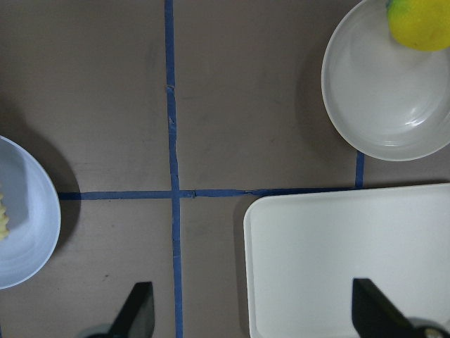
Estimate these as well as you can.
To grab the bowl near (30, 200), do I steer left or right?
Left

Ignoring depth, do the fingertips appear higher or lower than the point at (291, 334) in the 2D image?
Higher

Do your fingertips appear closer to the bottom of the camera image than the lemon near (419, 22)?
Yes

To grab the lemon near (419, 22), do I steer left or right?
Right

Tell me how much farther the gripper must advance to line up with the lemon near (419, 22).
20.5 centimetres

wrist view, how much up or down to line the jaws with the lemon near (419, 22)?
Up by 19.0 centimetres

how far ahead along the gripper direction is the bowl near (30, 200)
24.8 centimetres

